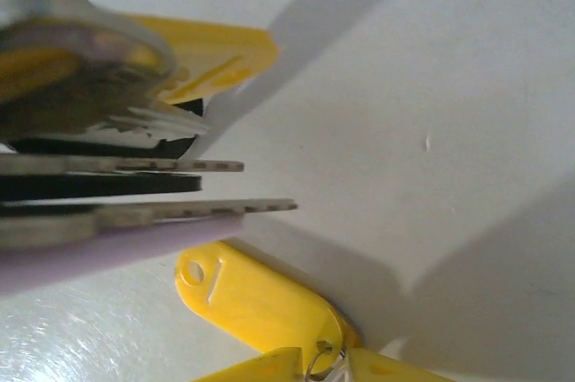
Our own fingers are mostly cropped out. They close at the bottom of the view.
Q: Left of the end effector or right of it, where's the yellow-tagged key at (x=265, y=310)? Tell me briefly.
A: Left, no doubt.
